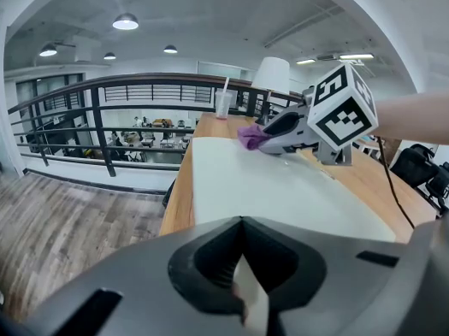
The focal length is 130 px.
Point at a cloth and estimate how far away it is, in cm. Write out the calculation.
Position in the image: (251, 136)
Edges: (241, 143), (260, 128)
Apparent size = √((260 - 241)² + (143 - 128)²) = 24 px
Actual size ≈ 5.0 cm
Depth = focal length · actual size / apparent size = 130 · 5.0 / 24 = 27.1 cm
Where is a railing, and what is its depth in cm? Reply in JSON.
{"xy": [130, 89], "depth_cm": 461.9}
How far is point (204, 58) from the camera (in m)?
4.712
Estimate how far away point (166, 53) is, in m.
4.184
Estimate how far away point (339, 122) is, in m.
0.122
